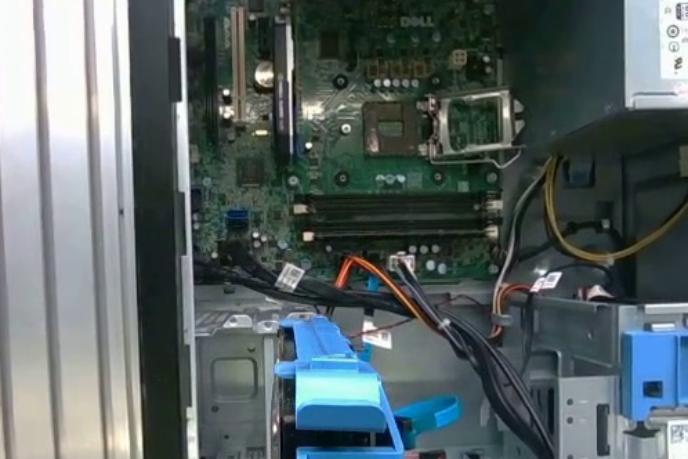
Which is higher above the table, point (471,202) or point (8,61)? Point (471,202) is higher.
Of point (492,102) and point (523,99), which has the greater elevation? Point (523,99) is higher.
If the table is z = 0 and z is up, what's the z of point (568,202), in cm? It's 0.0 centimetres up.
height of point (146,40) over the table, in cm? It's 17.5 centimetres up.
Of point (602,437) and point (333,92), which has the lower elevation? Point (333,92) is lower.
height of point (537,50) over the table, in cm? Its height is 6.3 centimetres.
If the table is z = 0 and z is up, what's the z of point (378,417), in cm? Its height is 33.7 centimetres.
